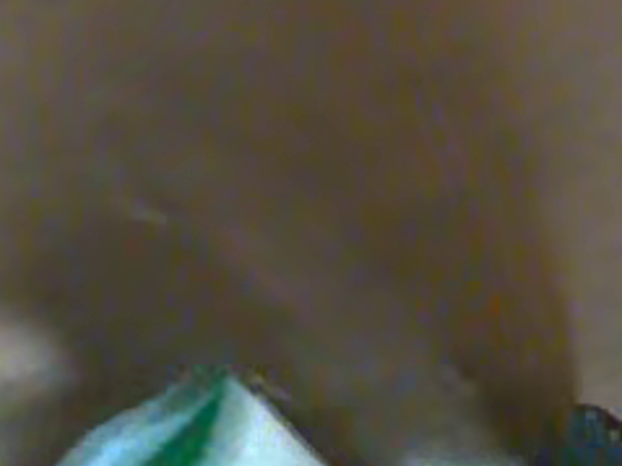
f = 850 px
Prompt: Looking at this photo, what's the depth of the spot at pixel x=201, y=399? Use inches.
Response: Around 3.8 in.

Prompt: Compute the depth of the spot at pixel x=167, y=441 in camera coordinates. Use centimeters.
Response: Around 8.9 cm.

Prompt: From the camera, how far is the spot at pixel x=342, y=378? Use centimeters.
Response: Around 9.9 cm.

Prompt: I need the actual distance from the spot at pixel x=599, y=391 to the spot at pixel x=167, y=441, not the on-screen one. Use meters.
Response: Around 0.048 m.

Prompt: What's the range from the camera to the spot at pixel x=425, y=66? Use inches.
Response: Around 3.5 in.

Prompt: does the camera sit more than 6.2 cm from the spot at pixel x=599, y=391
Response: Yes.

